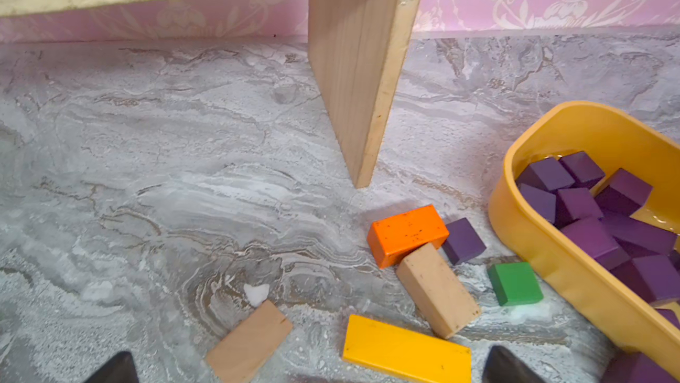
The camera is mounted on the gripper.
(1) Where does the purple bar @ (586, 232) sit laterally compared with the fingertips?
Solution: Right 22.5 centimeters.
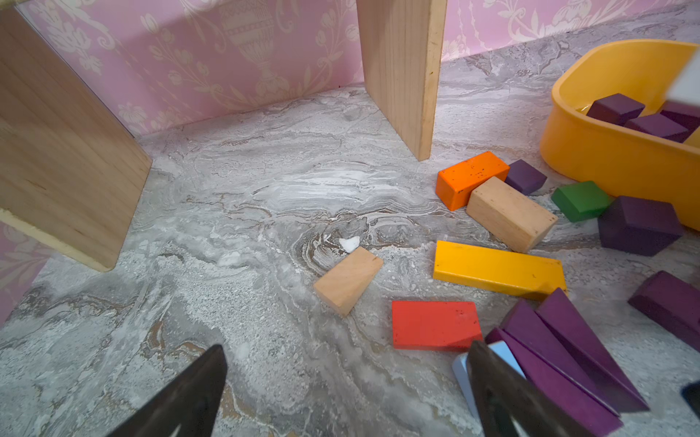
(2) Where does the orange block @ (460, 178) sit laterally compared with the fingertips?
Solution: Right 10.8 centimeters.
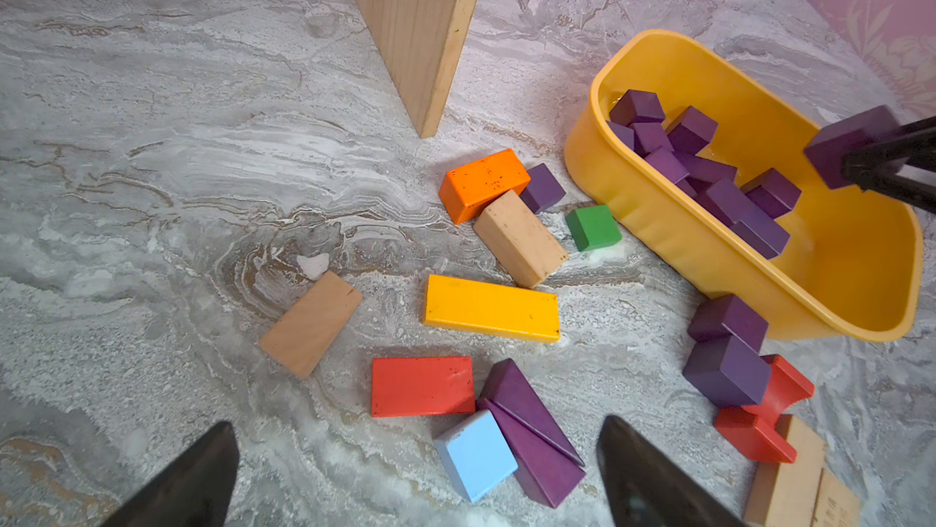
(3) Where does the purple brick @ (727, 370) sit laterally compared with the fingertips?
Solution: Right 19.7 centimeters.
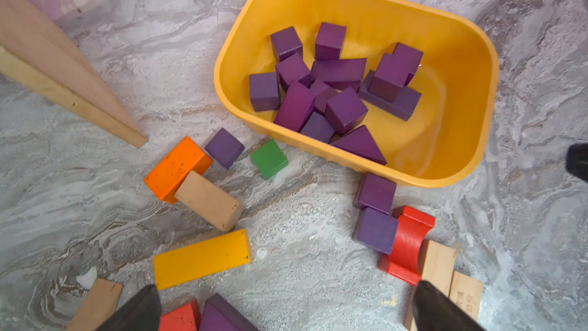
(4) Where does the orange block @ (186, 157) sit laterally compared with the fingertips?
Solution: Left 10.1 centimeters.
